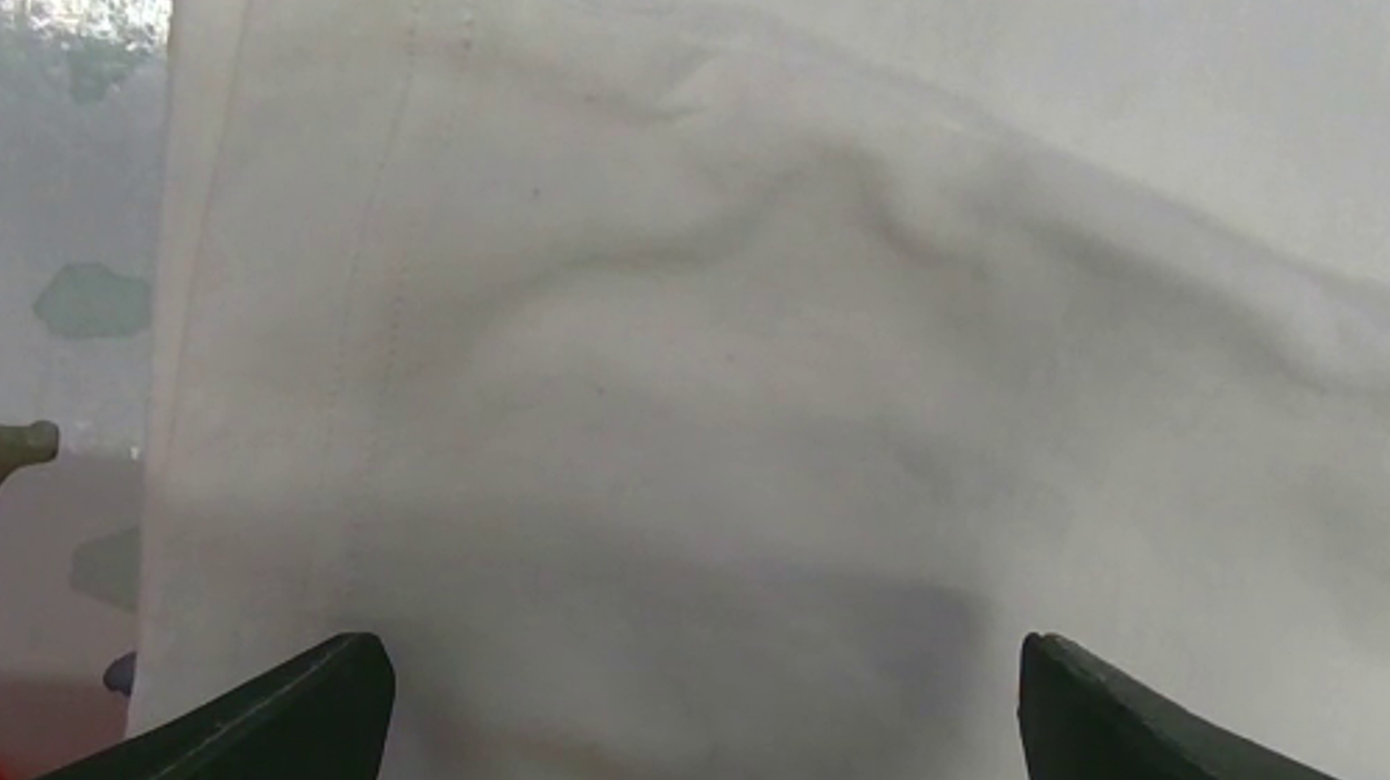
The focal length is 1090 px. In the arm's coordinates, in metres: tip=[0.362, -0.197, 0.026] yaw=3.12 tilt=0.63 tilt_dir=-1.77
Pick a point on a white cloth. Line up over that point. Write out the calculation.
White cloth: at (658, 366)
Spot straight below the gripper: (690, 621)
Error right in the image ≈ -0.004 m
Error up in the image ≈ 0.038 m
Image right, in the arm's axes = (cos(yaw), sin(yaw)) = (cos(3.12), sin(3.12)) = (-1.000, 0.022)
Image up, in the arm's axes = (-sin(yaw), cos(yaw)) = (-0.022, -1.000)
Move = error right × image right + error up × image up = -0.004 × (-1.000, 0.022) + 0.038 × (-0.022, -1.000) = (0.003, -0.038) m
Goal = tip + move = (0.362, -0.197) + (0.003, -0.038) = (0.365, -0.235) m
Length of the move = √(0.003² + (-0.038)²) = 0.038 m
Lined up before the move (within 0.02 m)? 0.038 ≥ 0.02, so no
